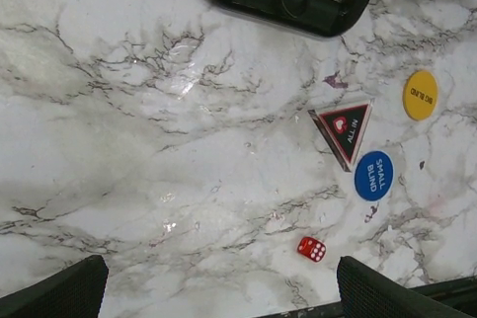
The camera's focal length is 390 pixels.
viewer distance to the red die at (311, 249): 34 cm
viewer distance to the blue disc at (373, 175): 37 cm
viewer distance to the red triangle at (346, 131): 34 cm
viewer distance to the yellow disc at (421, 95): 39 cm
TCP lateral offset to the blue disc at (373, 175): 14 cm right
